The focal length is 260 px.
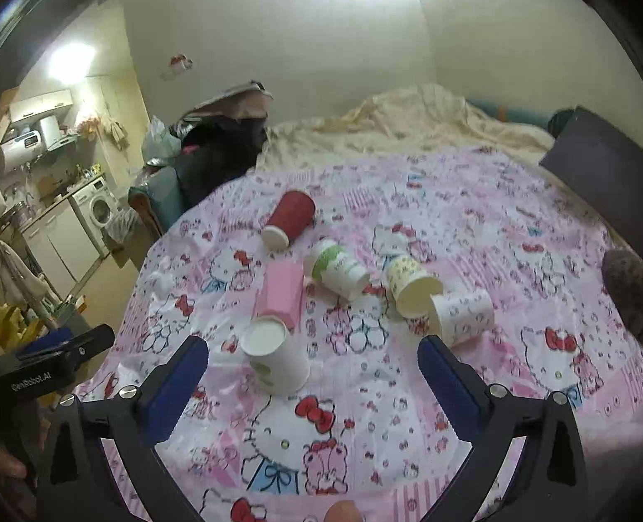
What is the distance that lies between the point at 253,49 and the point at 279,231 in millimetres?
1532

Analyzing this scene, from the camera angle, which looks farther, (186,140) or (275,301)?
(186,140)

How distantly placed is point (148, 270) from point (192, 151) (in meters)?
0.623

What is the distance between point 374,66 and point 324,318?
1.712m

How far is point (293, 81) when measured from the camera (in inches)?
53.50

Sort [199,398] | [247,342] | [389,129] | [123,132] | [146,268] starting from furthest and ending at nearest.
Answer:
[123,132]
[389,129]
[146,268]
[199,398]
[247,342]

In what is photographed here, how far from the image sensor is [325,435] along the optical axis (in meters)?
0.216

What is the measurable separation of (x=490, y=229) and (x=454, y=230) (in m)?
0.084

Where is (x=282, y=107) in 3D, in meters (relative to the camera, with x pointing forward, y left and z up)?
(1.457, 0.250, 1.015)

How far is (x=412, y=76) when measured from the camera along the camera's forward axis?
133.4 centimetres

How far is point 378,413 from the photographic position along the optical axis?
0.232m

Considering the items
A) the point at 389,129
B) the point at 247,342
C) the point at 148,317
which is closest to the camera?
the point at 247,342

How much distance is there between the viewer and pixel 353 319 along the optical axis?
0.353 metres

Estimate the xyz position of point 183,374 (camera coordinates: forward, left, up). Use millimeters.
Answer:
(85, 55, -46)

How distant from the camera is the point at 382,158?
2.942ft

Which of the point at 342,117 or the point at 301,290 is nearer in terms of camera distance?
the point at 301,290

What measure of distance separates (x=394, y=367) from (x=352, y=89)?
1690 millimetres

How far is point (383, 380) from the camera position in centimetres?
27.3

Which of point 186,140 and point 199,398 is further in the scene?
point 186,140

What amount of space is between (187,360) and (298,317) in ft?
0.896

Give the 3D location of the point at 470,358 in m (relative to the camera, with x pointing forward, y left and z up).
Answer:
(0.257, -0.183, -0.117)

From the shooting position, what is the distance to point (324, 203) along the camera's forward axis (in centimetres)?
64.3

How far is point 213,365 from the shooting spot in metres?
0.316
